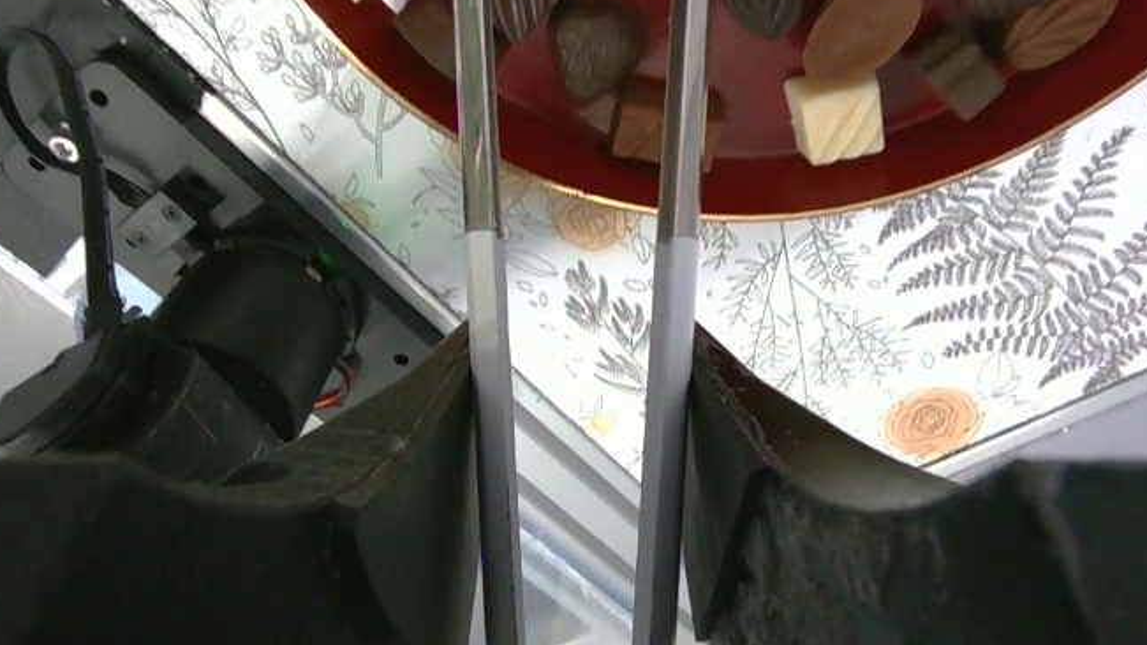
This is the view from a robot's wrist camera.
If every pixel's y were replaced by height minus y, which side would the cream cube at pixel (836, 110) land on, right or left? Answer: right
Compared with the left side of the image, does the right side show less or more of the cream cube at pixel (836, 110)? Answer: more
